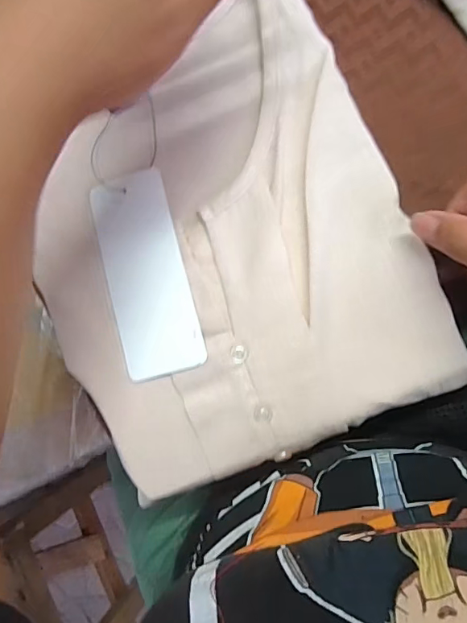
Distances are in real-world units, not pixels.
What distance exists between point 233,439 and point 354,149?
177mm

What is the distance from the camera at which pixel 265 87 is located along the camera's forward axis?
10.88 inches

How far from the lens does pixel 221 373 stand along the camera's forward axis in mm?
260

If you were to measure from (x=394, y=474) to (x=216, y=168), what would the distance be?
20.3cm

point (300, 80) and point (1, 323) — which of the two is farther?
point (300, 80)

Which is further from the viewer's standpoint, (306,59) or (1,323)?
(306,59)

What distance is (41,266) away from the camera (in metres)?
0.282

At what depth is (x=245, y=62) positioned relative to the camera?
0.282m

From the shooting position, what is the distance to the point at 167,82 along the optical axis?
0.953ft

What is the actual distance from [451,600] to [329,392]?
0.114 meters

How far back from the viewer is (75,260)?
27.9 cm

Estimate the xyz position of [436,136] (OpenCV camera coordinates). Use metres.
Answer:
(0.124, -0.107, 0.282)

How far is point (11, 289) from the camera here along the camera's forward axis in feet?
0.605

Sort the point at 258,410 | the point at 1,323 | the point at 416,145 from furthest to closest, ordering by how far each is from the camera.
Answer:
1. the point at 416,145
2. the point at 258,410
3. the point at 1,323

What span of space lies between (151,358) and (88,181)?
0.112 metres

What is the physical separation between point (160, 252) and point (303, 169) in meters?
0.094

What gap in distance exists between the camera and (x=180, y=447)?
26.8cm

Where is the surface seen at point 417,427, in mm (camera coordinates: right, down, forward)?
(123, 78, 306)

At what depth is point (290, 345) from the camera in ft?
0.835

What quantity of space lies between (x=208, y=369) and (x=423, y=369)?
0.387 ft

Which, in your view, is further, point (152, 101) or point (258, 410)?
point (152, 101)

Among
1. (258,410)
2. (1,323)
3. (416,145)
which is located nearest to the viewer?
(1,323)

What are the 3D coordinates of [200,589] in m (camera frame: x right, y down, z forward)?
(-0.013, 0.108, 0.180)
